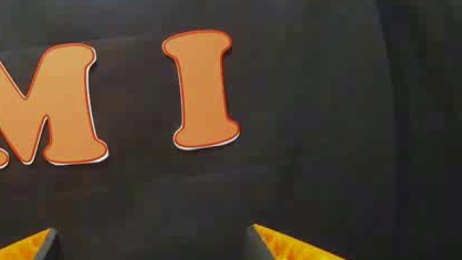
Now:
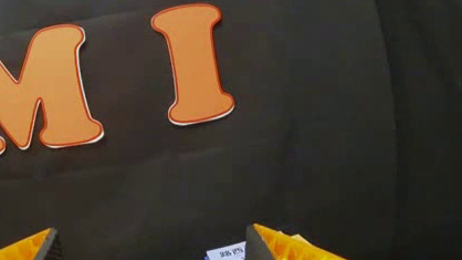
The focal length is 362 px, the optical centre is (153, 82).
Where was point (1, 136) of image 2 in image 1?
[5, 150]
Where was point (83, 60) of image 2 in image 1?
[92, 80]
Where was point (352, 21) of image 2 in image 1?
[359, 51]
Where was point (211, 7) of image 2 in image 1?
[223, 34]
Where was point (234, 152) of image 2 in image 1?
[236, 177]
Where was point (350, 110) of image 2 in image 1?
[353, 139]
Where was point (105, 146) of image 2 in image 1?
[108, 166]
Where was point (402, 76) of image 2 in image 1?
[406, 107]
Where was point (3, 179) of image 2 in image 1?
[4, 193]
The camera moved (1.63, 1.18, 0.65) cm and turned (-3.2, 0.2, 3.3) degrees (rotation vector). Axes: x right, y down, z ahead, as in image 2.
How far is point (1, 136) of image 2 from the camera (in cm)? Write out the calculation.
Same point in image 1: (5, 150)
Lens distortion: too large to triangulate
Depth by eye ≈ 80.3 cm
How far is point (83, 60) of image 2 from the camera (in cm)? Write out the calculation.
Same point in image 1: (92, 80)
Lens distortion: small
Corrected for the turn = (92, 80) rotated by (3.2, -0.2, -3.3) degrees = (90, 63)
Shift in x = 90 - 83 = 7 px, too small to triangulate
Depth by eye ≈ 82.4 cm
